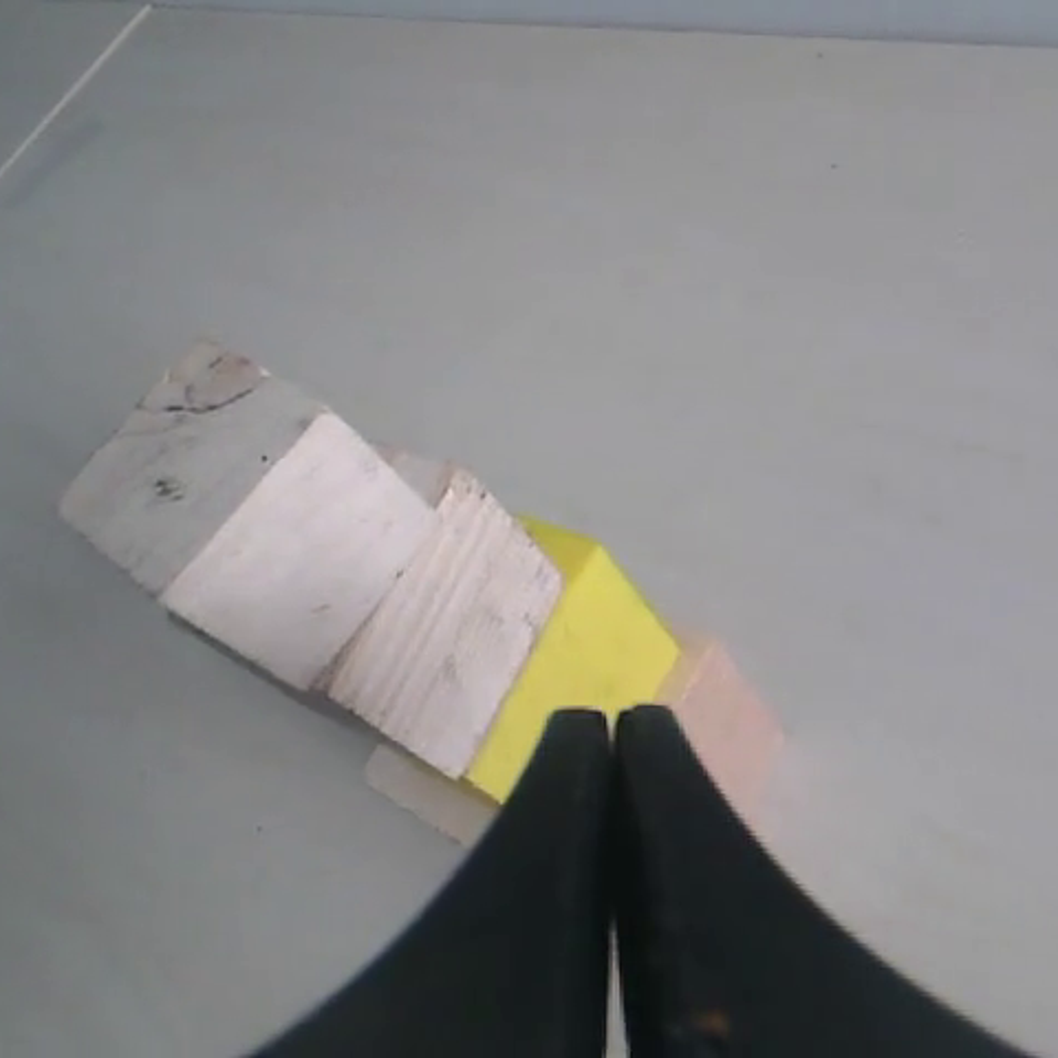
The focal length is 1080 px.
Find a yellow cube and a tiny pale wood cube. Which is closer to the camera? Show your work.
Yellow cube: at (605, 655), depth ≈ 26.0 cm
Tiny pale wood cube: at (236, 497), depth ≈ 17.7 cm
Depths: 17.7 < 26.0
Closer: tiny pale wood cube
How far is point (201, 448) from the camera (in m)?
0.18
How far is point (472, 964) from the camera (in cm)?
7.1
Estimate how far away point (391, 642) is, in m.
0.21
